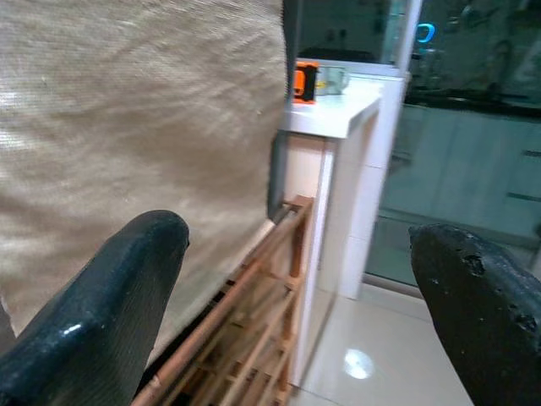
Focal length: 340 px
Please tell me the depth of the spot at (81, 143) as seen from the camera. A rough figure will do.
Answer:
Its depth is about 19 cm.
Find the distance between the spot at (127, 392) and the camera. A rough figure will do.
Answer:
Depth: 7 cm.
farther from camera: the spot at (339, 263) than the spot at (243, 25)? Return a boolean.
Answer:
true
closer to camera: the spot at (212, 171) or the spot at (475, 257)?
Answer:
The nearer one is the spot at (475, 257).
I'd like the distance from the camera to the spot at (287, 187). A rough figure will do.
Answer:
It's 69 cm away.
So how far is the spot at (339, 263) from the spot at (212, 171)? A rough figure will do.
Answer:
Looks like 85 cm.
